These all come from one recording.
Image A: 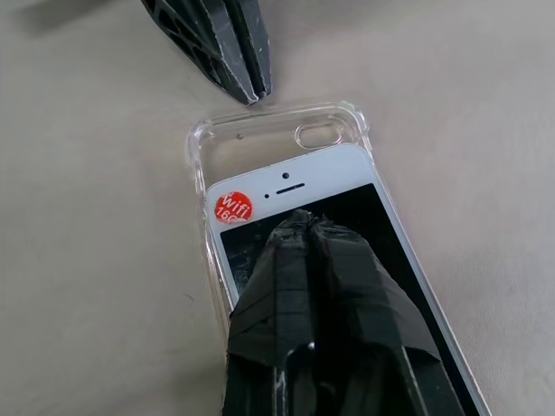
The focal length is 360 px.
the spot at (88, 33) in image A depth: 12 centimeters.
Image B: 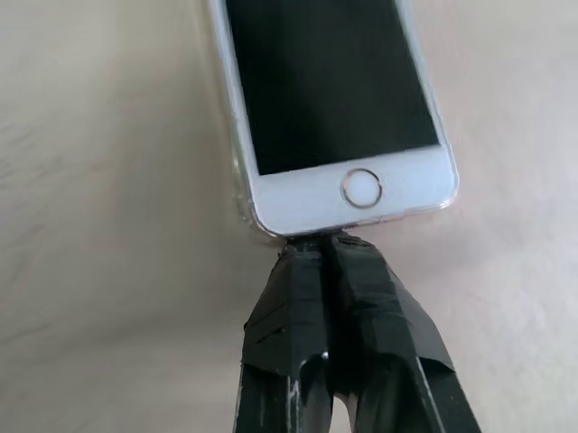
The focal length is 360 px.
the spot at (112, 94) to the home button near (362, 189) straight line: 8 centimeters.
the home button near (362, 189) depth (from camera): 10 centimeters.
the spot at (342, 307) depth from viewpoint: 7 centimeters.
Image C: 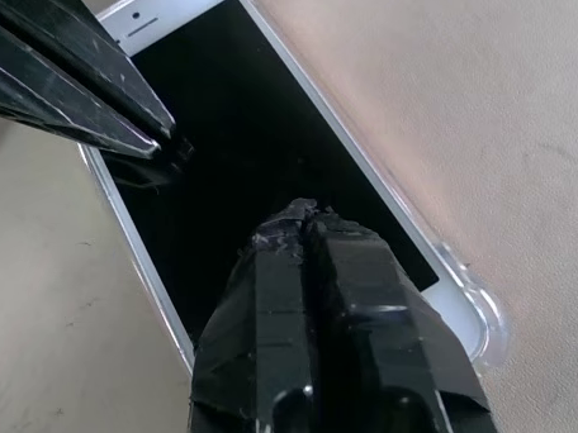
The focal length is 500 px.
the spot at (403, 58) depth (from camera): 11 centimeters.
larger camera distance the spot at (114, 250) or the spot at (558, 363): The spot at (114, 250).
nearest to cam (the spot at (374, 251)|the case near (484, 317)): The spot at (374, 251).
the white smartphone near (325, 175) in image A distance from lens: 11 centimeters.
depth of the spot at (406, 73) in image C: 11 centimeters.
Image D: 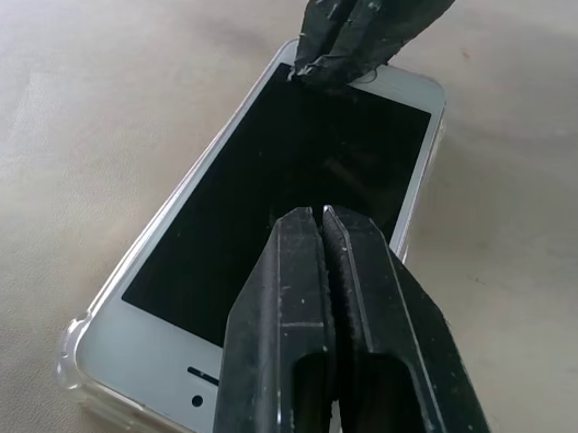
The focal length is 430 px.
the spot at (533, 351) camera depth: 10 centimeters.
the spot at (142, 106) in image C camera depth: 10 centimeters.
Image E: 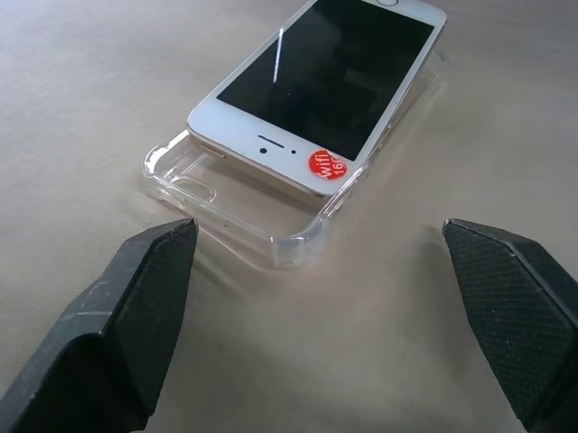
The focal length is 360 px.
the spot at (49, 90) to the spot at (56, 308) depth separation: 5 centimeters.
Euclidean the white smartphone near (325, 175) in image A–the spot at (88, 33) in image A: 9 centimeters.
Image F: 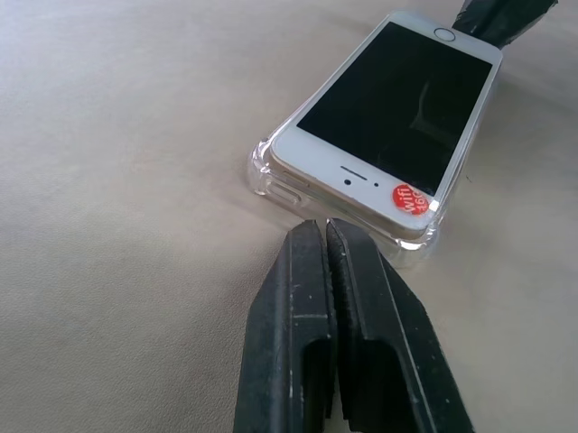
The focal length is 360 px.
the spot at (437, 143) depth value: 13 centimeters.
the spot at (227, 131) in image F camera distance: 13 centimeters.
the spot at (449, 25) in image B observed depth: 13 centimeters.
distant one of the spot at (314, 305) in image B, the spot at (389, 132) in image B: The spot at (389, 132) in image B.
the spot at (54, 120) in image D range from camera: 13 centimeters.
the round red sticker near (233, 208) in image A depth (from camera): 11 centimeters.
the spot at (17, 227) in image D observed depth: 11 centimeters.
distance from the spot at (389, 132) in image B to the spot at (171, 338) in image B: 8 centimeters.
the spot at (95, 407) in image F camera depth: 7 centimeters.
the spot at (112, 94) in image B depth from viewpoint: 10 centimeters.
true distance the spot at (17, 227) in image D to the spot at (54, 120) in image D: 4 centimeters.
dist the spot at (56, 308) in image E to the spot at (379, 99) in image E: 12 centimeters.
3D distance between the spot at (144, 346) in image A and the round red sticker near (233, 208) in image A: 5 centimeters.
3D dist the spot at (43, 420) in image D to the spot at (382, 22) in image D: 12 centimeters.
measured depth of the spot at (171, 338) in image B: 9 centimeters.
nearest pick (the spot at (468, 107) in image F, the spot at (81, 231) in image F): The spot at (81, 231) in image F.
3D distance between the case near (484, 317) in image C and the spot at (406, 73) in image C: 5 centimeters.
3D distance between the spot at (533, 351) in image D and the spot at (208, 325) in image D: 8 centimeters.
